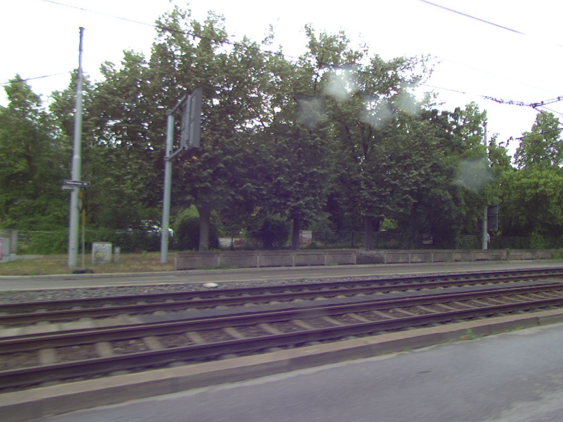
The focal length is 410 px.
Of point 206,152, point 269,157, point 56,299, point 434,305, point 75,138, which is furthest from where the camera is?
point 269,157

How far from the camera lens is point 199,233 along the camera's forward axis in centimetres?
2341

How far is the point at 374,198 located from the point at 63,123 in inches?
728

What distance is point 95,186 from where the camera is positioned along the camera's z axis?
27.6 m

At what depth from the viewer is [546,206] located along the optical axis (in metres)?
36.2

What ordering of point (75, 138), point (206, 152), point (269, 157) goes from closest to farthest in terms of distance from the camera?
1. point (75, 138)
2. point (206, 152)
3. point (269, 157)

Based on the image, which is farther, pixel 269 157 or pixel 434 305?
pixel 269 157

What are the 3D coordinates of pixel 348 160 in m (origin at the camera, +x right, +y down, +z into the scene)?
(4.65, -3.36, 28.90)

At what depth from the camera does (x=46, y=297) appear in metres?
9.54

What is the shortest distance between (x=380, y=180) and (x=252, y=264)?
437 inches

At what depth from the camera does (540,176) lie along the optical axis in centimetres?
3511

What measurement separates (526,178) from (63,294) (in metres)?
37.1

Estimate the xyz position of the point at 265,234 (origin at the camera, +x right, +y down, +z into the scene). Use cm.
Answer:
(-114, 164, 3012)

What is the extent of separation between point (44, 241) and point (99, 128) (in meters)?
6.79

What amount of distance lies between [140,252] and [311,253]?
971 cm

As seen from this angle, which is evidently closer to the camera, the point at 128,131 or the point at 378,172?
the point at 128,131

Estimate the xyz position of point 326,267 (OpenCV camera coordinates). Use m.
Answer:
(2.42, 2.96, 22.37)

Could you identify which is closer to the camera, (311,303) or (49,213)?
(311,303)

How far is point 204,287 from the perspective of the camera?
38.3 ft

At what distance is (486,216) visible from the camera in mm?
33562

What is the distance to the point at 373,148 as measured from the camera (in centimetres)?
3192

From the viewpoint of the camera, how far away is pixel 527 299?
10.7 meters

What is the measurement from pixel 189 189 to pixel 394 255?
43.2 feet
